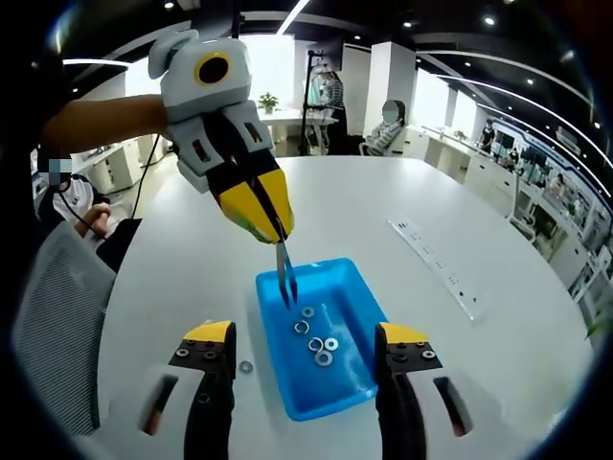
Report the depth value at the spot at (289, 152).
That's 109.0 inches.

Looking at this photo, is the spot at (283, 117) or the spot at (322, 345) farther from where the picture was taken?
The spot at (283, 117) is deeper.

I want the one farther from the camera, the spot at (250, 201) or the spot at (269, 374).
The spot at (269, 374), it's more distant.

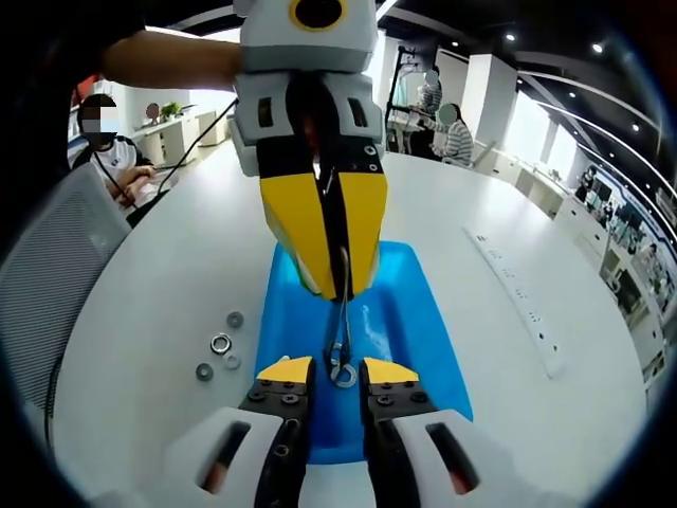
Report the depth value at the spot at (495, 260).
That's 11.5 inches.

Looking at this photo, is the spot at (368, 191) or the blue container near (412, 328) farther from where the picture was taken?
The blue container near (412, 328) is deeper.

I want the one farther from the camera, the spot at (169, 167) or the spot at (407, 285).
The spot at (169, 167), it's more distant.

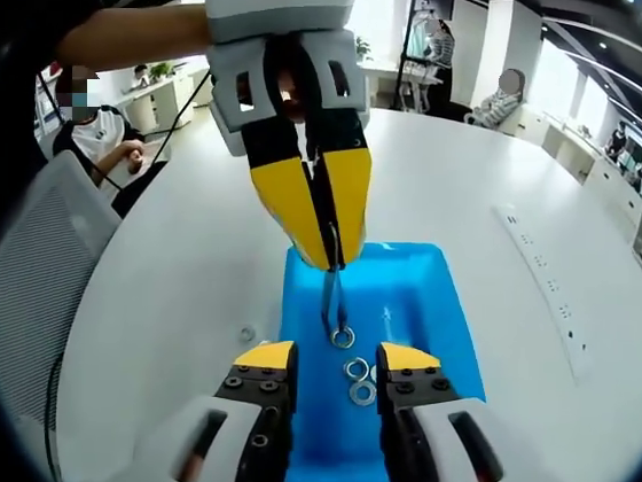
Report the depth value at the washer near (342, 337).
That's 7.2 inches.

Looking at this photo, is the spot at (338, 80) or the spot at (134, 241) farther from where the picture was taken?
The spot at (134, 241) is deeper.

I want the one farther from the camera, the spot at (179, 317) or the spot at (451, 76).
The spot at (451, 76), it's more distant.

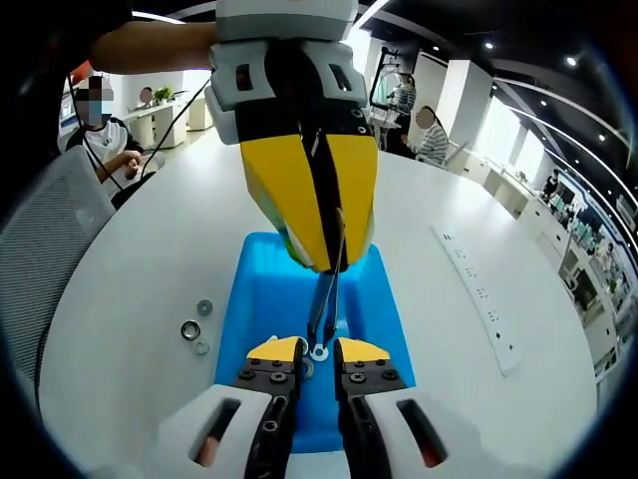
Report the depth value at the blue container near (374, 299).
That's 7.0 inches.

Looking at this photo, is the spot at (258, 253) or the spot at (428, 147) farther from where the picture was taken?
The spot at (428, 147) is deeper.

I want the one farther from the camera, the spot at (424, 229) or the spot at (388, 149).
The spot at (388, 149), it's more distant.

